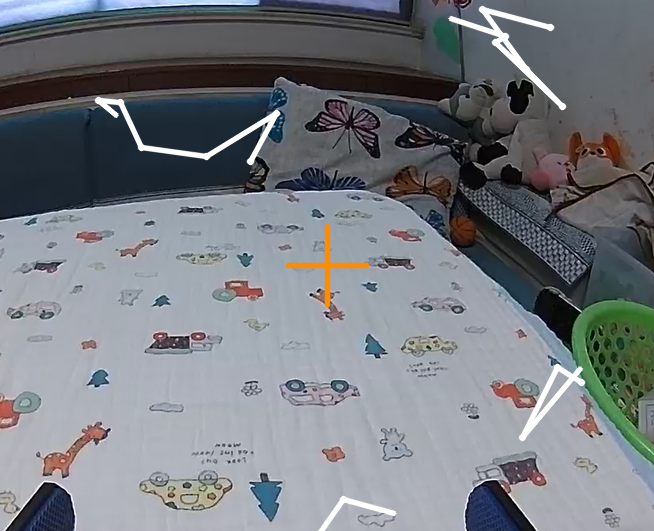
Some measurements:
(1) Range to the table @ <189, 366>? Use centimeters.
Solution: 33.5cm
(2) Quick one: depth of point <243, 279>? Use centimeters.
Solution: 45.3cm
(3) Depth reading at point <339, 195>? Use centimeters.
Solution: 70.3cm
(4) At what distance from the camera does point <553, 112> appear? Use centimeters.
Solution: 134.7cm
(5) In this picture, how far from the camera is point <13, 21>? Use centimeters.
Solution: 157.0cm
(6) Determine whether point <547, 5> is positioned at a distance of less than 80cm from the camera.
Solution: No
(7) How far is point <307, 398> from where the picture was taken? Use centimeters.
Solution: 31.8cm
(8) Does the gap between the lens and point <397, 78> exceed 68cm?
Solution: Yes
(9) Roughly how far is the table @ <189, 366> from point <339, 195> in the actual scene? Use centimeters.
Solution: 42.3cm
